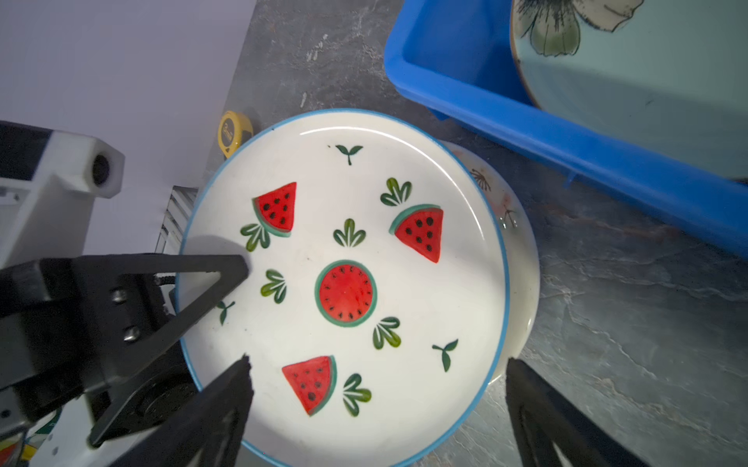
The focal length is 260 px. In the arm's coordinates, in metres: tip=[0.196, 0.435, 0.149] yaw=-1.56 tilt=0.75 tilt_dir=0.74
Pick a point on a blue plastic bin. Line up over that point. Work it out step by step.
Blue plastic bin: at (442, 78)
Where the gripper would land: (442, 320)
Offset right in the image ≈ 0.016 m
Offset up in the image ≈ 0.117 m
Image right, in the arm's axes = (cos(yaw), sin(yaw)) = (cos(-1.56), sin(-1.56)) = (0.011, -1.000)
Image up, in the arm's axes = (-sin(yaw), cos(yaw)) = (1.000, 0.011)
Move = offset right × image right + offset up × image up = 0.016 × (0.011, -1.000) + 0.117 × (1.000, 0.011) = (0.117, -0.015) m
New position = tip + move = (0.196, 0.435) + (0.117, -0.015) = (0.313, 0.420) m
Length of the move = √(0.117² + (-0.015)²) = 0.118 m
Lined up before the move (within 0.02 m)? 0.118 ≥ 0.02, so no
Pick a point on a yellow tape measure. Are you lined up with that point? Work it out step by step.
Yellow tape measure: at (235, 129)
Where the gripper would land: (442, 320)
Offset right in the image ≈ -0.279 m
Offset up in the image ≈ 0.186 m
Image right, in the arm's axes = (cos(yaw), sin(yaw)) = (cos(-1.56), sin(-1.56)) = (0.011, -1.000)
Image up, in the arm's axes = (-sin(yaw), cos(yaw)) = (1.000, 0.011)
Move = offset right × image right + offset up × image up = -0.279 × (0.011, -1.000) + 0.186 × (1.000, 0.011) = (0.183, 0.281) m
New position = tip + move = (0.196, 0.435) + (0.183, 0.281) = (0.379, 0.716) m
Length of the move = √(0.183² + 0.281²) = 0.335 m
Lined up (within 0.02 m)? 0.335 ≥ 0.02, so no
